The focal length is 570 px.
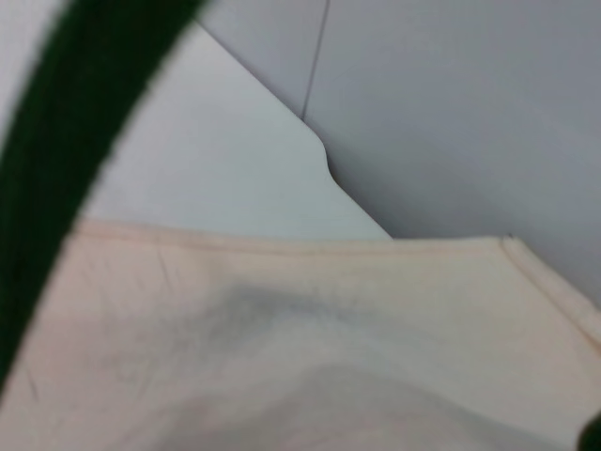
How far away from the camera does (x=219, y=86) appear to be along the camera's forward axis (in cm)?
50.2

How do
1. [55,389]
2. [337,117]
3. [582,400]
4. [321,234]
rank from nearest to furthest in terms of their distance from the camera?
[55,389] → [582,400] → [321,234] → [337,117]

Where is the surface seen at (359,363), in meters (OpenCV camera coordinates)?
(0.029, 0.075, 0.313)

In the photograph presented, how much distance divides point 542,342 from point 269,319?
16.8cm

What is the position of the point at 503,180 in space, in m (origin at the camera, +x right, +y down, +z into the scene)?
(0.122, -0.028, 0.354)

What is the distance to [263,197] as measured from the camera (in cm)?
40.7

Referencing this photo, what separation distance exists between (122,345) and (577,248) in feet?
0.84

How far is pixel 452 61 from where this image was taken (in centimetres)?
35.8

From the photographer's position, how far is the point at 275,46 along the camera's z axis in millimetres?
496

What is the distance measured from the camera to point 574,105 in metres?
0.30

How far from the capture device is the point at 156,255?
0.34 m

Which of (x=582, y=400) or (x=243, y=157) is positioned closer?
(x=582, y=400)

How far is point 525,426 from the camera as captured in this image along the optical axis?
0.31 metres

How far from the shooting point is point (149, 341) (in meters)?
0.30

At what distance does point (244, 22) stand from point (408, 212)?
242mm

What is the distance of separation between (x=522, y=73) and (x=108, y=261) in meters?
0.26

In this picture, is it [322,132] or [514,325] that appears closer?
[514,325]

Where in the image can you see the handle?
(75, 123)
